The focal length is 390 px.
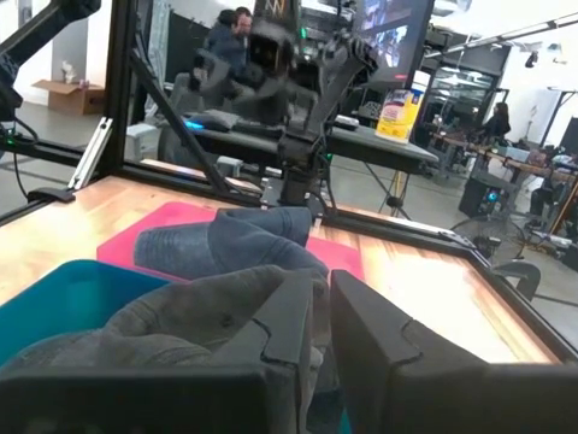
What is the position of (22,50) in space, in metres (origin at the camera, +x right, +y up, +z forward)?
(-0.505, 0.316, 0.731)

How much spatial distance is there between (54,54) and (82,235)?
4.882 metres

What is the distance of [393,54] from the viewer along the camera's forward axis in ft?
3.571

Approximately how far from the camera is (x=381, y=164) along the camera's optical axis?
1118mm

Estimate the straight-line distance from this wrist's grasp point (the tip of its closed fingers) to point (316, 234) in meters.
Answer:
0.596

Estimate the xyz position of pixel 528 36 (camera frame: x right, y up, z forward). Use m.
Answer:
(2.688, 2.026, 4.352)

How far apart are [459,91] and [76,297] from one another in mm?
5164

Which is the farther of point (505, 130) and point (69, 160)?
point (505, 130)

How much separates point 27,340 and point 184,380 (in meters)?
0.303

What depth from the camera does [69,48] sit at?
170.32 inches

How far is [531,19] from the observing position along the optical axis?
13.935ft

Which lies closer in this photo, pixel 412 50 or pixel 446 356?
pixel 446 356

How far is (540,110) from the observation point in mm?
4334

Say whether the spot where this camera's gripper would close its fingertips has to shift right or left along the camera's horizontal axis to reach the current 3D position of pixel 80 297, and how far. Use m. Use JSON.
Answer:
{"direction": "left", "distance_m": 0.187}

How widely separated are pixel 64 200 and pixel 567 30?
17.225 ft

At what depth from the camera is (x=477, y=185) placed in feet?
13.210

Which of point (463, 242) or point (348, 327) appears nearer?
point (348, 327)

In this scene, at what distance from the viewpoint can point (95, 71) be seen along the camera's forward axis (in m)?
4.297

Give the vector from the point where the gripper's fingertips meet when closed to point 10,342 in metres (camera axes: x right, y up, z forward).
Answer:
(-0.196, -0.064, 0.146)

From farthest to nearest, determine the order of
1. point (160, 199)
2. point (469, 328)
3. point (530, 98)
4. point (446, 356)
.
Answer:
1. point (530, 98)
2. point (160, 199)
3. point (469, 328)
4. point (446, 356)

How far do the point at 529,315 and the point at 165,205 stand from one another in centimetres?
54.2

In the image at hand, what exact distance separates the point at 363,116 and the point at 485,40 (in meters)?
4.250

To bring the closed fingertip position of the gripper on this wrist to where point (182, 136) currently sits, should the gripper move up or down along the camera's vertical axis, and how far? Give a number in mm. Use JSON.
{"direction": "up", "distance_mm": 169}

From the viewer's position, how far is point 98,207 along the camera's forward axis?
23.46 inches

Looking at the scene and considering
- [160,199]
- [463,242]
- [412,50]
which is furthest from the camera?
[412,50]

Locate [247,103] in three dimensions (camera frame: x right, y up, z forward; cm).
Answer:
(-5.4, 14.7, 50.4)

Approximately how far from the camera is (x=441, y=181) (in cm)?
480.8
